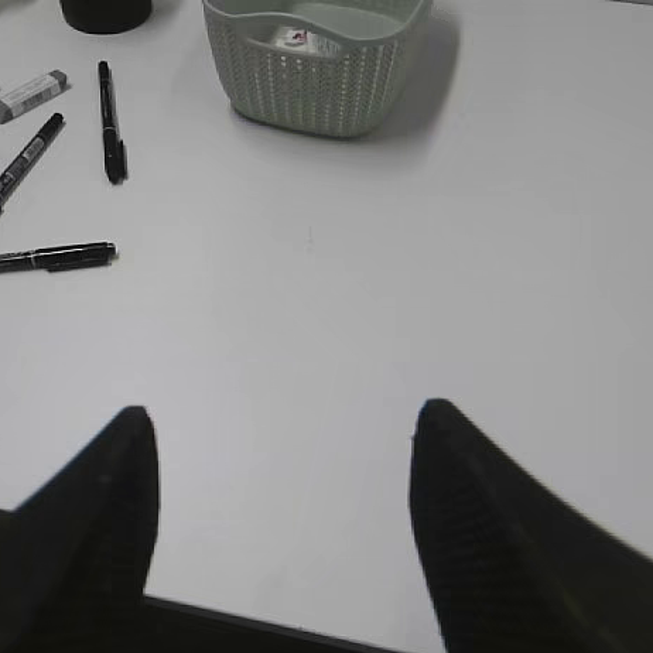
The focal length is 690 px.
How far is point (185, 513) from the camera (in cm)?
33.9
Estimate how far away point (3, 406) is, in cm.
37.6
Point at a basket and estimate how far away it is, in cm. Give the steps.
Location: (318, 67)
Edge pixels: (216, 68), (409, 68)
Span in the image = 409 - 216 = 193 px
True span: about 13.5 cm
Depth = focal length * true span / span in the image = 690 * 13.5 / 193 = 48.3 cm
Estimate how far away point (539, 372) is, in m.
0.390
